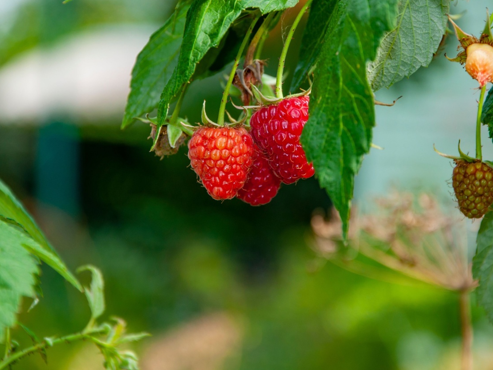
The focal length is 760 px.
[request] What's the distance to the red ripe raspberry located at <283, 137> from the camera position?
[a] 20.4 centimetres
[b] 49.8 centimetres
[c] 31.9 centimetres
[d] 77.8 centimetres
[reply] [a] 20.4 centimetres
[request] What's the distance to the ripe raspberry cluster located at <254, 153> from the camera position?
[a] 15.0 centimetres
[b] 22.2 centimetres
[reply] [b] 22.2 centimetres
[request] What's the distance to the point at <382, 22> from the camera position?
[a] 15.8 centimetres
[b] 55.3 centimetres
[c] 29.5 centimetres
[d] 103.5 centimetres
[reply] [a] 15.8 centimetres
[request] What's the distance to the point at <7, 292> from the camera position?
[a] 16.6 centimetres
[b] 9.4 centimetres
[reply] [a] 16.6 centimetres
[request] What's the distance to the point at <384, 2> from the camera position?
[a] 7.6 centimetres
[b] 11.0 centimetres
[c] 15.8 centimetres
[reply] [c] 15.8 centimetres
[request] What's the distance to the point at <183, 138> from the camera position?
[a] 23.0 centimetres
[b] 11.5 centimetres
[reply] [a] 23.0 centimetres
[request] Checking: how far is the point at <7, 292> from the ripe raspberry cluster located at <254, 153>?
[a] 8.3 centimetres
[b] 5.2 centimetres
[reply] [a] 8.3 centimetres
